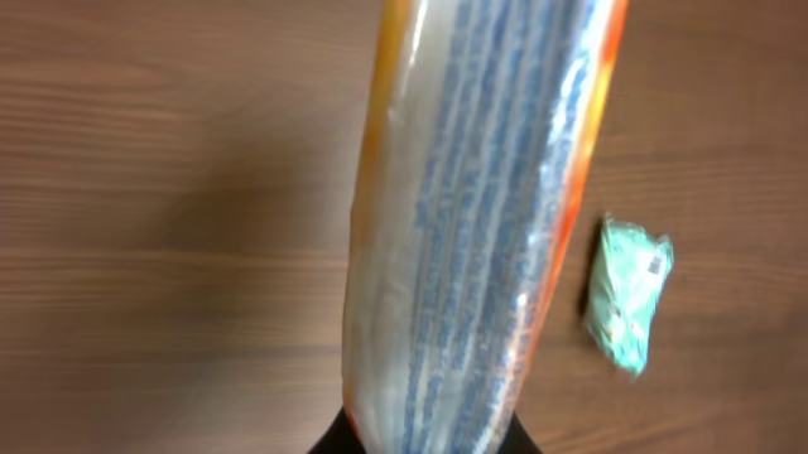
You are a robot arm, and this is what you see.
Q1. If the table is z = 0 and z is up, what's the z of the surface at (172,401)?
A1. It's 0.0cm up.

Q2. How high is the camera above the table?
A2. The camera is at 31.2cm.

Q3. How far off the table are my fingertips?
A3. The drop is 22.2cm.

